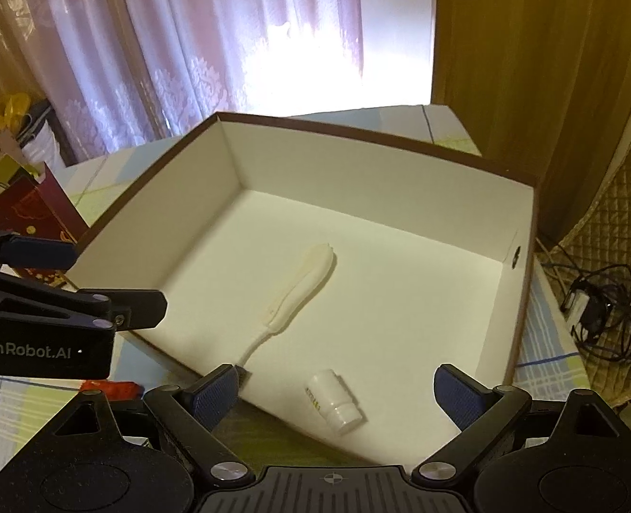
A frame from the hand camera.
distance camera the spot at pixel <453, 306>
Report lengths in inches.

Roughly 12.1 in

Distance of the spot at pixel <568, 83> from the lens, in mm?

Roughly 490 mm

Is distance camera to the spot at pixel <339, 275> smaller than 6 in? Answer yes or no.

No

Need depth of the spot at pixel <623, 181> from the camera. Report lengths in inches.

Roughly 20.2 in

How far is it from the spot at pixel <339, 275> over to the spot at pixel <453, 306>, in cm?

Roughly 11.4 cm

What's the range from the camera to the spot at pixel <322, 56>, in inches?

Roughly 48.6 in

